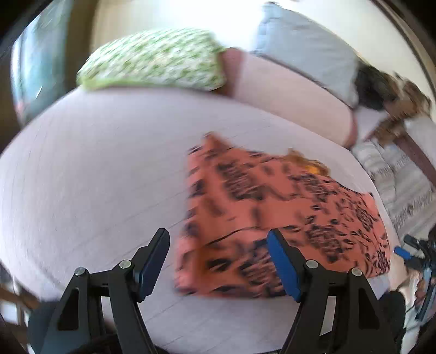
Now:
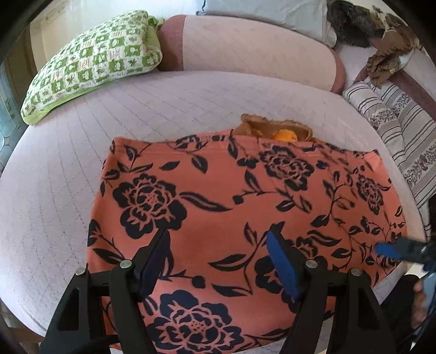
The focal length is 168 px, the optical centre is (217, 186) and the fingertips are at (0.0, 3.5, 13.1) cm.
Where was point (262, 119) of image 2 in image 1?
[300, 154]
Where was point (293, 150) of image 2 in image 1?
[316, 179]
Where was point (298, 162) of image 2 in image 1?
[320, 187]
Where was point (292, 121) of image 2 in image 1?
[317, 162]
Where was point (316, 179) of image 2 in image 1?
[330, 199]
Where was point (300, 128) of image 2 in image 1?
[321, 167]
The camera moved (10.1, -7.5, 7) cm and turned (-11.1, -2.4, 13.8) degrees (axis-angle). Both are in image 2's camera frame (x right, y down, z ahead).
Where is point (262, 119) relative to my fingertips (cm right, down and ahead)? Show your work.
Same point in image 1: (300, 154)
Lens distortion: too large to triangulate
Estimated depth ≈ 25.6 cm
Right of the camera ≈ 7.5 cm
Down from the camera ≈ -11.2 cm
Offset = (right, down, depth) − fingertips = (7.5, -11.2, 25.6) − (0.0, 3.5, 13.1) = (7.5, -14.7, 12.5) cm
Would closing now pinch that exact spot? no
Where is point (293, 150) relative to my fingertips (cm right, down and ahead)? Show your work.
Same point in image 1: (316, 179)
Lens distortion: too large to triangulate
Estimated depth ≈ 22.9 cm
Right of the camera ≈ 11.2 cm
Down from the camera ≈ -5.4 cm
Offset = (right, down, depth) − fingertips = (11.2, -5.4, 22.9) − (0.0, 3.5, 13.1) = (11.2, -8.9, 9.8) cm
Would closing now pinch that exact spot? no
